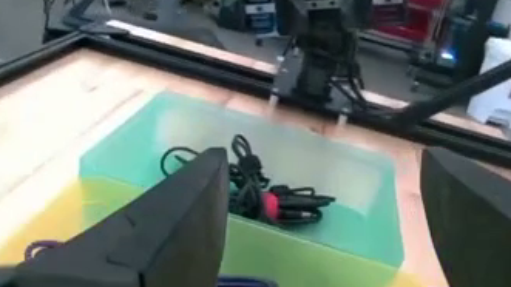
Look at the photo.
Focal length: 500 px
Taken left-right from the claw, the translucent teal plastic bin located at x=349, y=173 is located 5.9 cm right.
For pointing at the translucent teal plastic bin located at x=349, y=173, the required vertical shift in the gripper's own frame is down.
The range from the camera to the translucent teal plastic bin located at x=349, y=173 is 53.2 cm.
